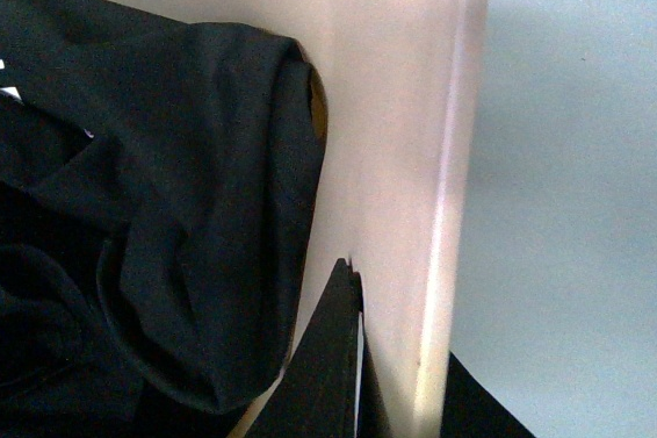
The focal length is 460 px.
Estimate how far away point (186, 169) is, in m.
0.177
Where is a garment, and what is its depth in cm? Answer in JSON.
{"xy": [78, 224], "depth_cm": 21.7}
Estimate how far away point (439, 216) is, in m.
0.062
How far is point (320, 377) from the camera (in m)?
0.065
